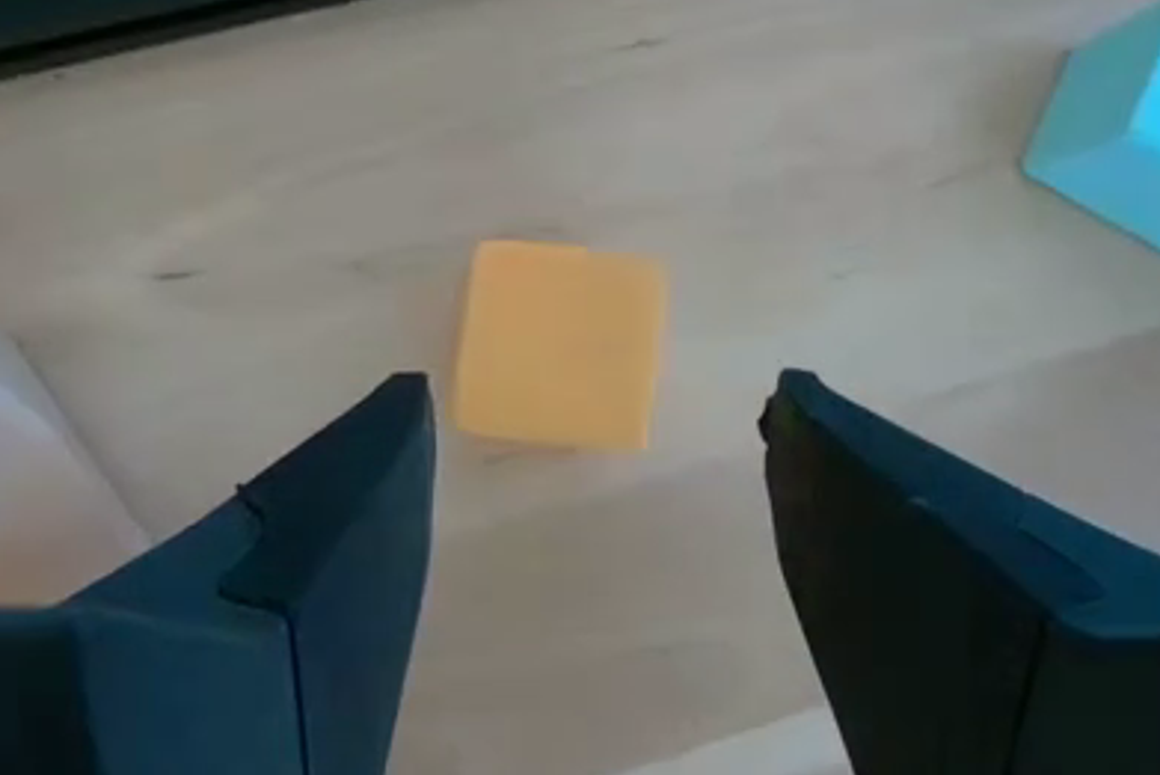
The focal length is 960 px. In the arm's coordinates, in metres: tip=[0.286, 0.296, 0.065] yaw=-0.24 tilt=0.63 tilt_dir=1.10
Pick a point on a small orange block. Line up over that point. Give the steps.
Small orange block: pixel (556, 339)
Spot straight below the gripper: (526, 453)
Error right in the picture ≈ 0.004 m
Error up in the picture ≈ 0.017 m
Picture right, in the arm's axes = (cos(yaw), sin(yaw)) = (cos(-0.24), sin(-0.24)) = (0.971, -0.238)
Picture up, in the arm's axes = (-sin(yaw), cos(yaw)) = (0.238, 0.971)
Move = error right · picture right + error up · picture up = 0.004 · (0.971, -0.238) + 0.017 · (0.238, 0.971) = (0.008, 0.016) m
New position = tip + move = (0.286, 0.296) + (0.008, 0.016) = (0.294, 0.312) m
Length of the move = √(0.008² + 0.016²) = 0.018 m
Lined up already (within 0.02 m)? 0.018 < 0.02, so yes
